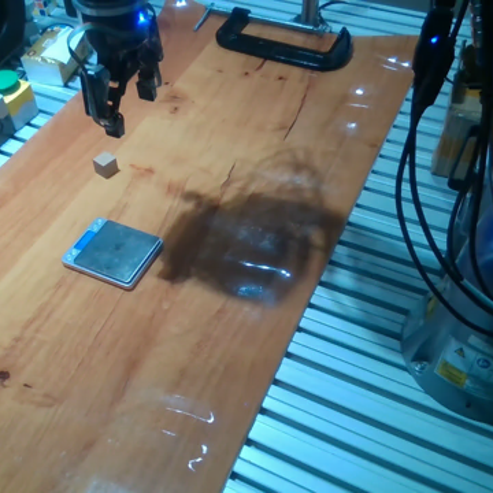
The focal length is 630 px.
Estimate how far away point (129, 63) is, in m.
0.764
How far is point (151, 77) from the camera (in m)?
0.844
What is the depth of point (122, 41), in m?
0.726
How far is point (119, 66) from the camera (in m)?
0.762
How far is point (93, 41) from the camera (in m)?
0.735
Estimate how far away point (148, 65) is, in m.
0.811
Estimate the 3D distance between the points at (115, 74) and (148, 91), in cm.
10.7
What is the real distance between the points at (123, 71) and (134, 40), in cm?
4.7
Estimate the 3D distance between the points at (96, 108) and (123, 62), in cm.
6.6
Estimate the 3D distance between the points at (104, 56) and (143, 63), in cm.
6.9
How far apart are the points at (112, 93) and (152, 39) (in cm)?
9.8
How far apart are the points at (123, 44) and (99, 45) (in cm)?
3.0
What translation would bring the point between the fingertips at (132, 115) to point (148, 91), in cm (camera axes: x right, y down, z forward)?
2.1, -3.7, 1.5
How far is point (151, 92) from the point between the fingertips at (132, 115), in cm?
4.5
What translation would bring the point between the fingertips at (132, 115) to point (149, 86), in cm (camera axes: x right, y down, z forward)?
2.3, -4.1, 0.8
